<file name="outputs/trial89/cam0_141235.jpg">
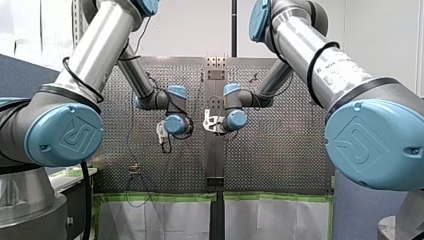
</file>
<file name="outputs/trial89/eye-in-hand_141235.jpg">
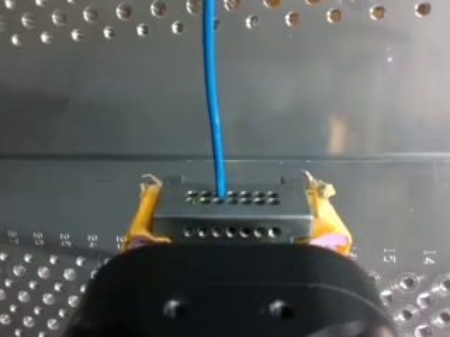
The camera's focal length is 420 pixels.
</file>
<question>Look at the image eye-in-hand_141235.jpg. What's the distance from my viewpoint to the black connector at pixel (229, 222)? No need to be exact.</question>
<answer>The depth is 113 millimetres.</answer>
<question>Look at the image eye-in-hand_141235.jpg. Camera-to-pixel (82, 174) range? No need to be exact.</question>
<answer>The depth is 287 millimetres.</answer>
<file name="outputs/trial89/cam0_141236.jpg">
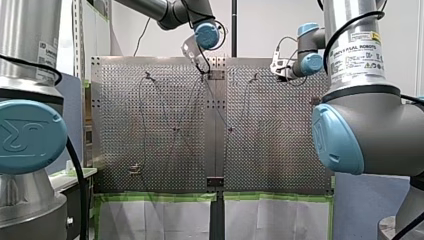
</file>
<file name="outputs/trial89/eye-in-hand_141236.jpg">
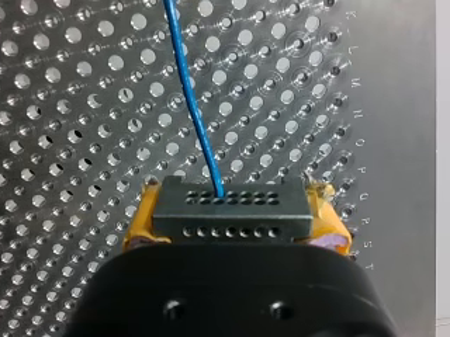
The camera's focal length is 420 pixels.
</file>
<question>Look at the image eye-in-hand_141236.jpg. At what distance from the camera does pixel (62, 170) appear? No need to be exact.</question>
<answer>Somewhere near 298 millimetres.</answer>
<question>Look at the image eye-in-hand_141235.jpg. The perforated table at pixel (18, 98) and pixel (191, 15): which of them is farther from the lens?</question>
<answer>The perforated table at pixel (18, 98) is further.</answer>
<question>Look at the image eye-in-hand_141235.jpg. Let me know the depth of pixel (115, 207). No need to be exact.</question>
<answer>It's about 288 millimetres away.</answer>
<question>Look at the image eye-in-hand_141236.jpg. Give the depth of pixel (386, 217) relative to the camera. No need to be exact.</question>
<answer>The depth is 326 millimetres.</answer>
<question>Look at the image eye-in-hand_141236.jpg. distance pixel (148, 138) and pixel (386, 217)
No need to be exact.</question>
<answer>I'd say 190 millimetres.</answer>
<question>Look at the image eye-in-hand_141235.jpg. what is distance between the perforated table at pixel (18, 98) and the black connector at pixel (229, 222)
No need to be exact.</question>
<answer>I'd say 228 millimetres.</answer>
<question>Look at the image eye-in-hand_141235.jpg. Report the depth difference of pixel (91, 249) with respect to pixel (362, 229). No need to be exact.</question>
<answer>by 53 millimetres</answer>
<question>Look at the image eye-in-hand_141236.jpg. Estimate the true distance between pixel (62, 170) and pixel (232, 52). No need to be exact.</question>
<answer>My estimate is 143 millimetres.</answer>
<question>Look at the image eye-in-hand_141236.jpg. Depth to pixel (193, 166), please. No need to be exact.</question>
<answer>Somewhere near 311 millimetres.</answer>
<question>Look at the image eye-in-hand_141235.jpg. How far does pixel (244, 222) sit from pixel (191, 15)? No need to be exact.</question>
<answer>approx 167 millimetres</answer>
